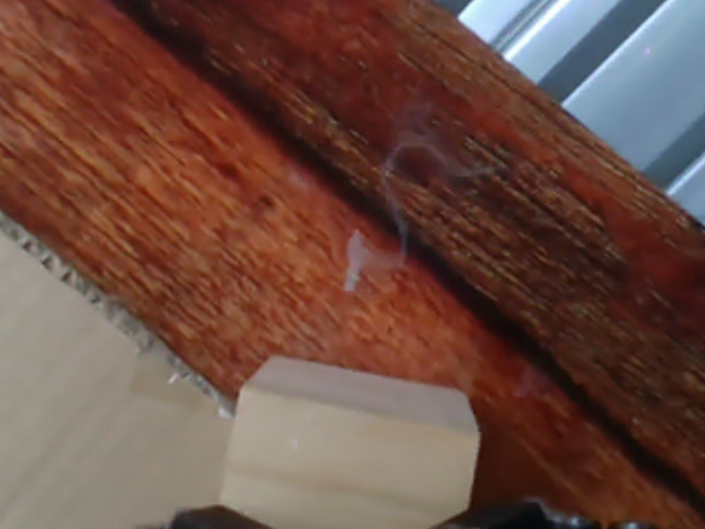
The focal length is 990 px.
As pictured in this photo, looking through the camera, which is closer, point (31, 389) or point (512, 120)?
point (512, 120)

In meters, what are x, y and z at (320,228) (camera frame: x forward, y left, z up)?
(0.302, 0.010, 0.011)

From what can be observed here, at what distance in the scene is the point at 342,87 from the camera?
0.296m

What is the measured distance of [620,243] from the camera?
29.2 centimetres

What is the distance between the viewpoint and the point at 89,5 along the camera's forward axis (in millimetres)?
303

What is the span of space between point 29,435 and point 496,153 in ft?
0.554

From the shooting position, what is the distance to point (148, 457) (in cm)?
31.2

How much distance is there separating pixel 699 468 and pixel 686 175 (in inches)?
3.44

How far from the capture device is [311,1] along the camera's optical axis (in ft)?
0.967

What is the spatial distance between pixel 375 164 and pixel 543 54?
0.193 ft

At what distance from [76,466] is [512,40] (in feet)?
0.612

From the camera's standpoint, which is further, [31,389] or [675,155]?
[31,389]

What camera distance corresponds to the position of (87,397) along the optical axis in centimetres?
31.2

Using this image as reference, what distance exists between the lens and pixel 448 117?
0.965ft

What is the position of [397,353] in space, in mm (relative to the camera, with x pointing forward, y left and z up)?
(304, -14, -27)

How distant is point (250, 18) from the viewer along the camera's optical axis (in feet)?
0.976

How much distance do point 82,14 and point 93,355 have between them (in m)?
0.105

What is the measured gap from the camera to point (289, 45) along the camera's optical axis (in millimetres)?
297

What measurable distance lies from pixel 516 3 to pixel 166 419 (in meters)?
0.164

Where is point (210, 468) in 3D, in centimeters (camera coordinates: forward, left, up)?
(30.9, 4.4, -6.3)

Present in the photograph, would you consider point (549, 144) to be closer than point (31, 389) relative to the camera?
Yes
